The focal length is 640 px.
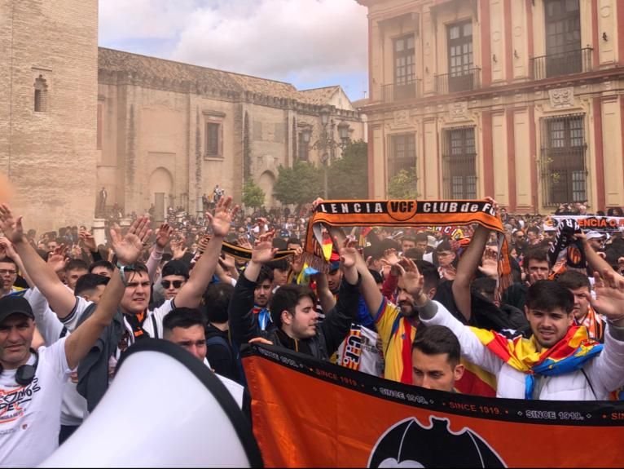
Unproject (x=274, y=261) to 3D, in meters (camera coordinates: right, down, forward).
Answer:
(-0.34, 0.24, 5.82)

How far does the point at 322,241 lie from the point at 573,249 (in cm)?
221

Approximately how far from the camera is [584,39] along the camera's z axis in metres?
22.6

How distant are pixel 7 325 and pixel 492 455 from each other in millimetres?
2401

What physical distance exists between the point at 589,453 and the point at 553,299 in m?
0.83

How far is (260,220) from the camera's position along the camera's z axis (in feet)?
18.9

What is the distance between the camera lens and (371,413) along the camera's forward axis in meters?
2.89

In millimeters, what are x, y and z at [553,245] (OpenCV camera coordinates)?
(2190, 103, 5797)

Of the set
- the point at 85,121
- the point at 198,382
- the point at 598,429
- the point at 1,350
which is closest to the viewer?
the point at 198,382

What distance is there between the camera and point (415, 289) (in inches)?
135

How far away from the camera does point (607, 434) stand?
258cm

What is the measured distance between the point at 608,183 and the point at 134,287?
21.1m

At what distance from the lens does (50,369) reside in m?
3.18

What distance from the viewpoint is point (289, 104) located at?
154 feet

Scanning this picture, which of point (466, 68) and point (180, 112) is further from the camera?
point (180, 112)

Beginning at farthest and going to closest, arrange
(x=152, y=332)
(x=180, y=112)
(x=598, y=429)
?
(x=180, y=112)
(x=152, y=332)
(x=598, y=429)

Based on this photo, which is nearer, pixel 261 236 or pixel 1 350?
pixel 1 350

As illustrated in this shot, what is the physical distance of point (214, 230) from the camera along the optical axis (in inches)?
153

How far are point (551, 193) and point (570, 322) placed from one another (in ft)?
70.5

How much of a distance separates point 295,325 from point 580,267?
8.69ft

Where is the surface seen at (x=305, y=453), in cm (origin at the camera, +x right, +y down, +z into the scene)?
(-3, 100, 292)

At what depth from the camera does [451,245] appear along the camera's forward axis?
26.1ft

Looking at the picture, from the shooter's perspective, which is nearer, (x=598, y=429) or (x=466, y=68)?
(x=598, y=429)
